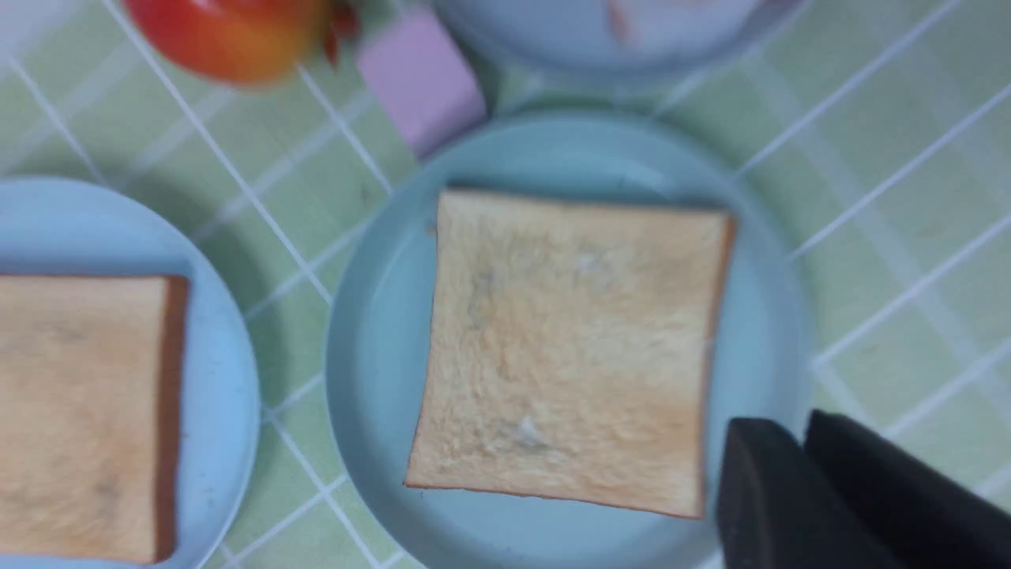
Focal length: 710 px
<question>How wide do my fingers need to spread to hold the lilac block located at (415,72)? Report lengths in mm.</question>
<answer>35 millimeters.</answer>
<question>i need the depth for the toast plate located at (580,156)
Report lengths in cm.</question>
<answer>29.2 centimeters.</answer>
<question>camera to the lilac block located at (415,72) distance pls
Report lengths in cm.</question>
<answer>26.4 centimeters.</answer>
